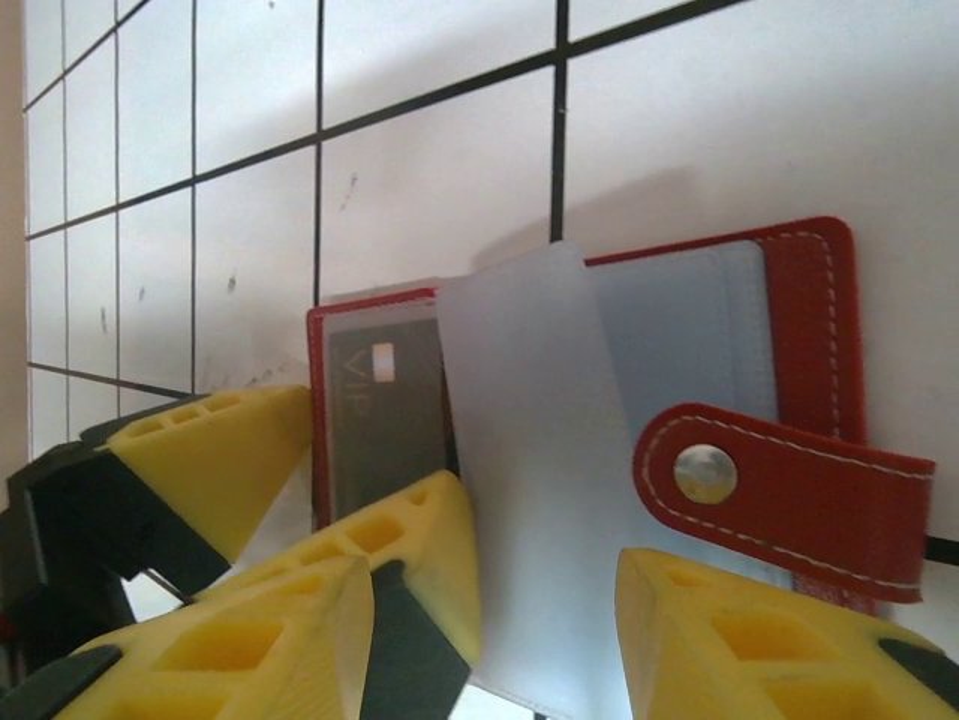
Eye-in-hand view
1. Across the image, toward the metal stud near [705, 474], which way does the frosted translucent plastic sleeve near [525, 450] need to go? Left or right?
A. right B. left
A
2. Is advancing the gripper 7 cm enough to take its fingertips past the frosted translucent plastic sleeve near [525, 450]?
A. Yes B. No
A
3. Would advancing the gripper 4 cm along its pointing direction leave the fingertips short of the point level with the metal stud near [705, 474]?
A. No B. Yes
A
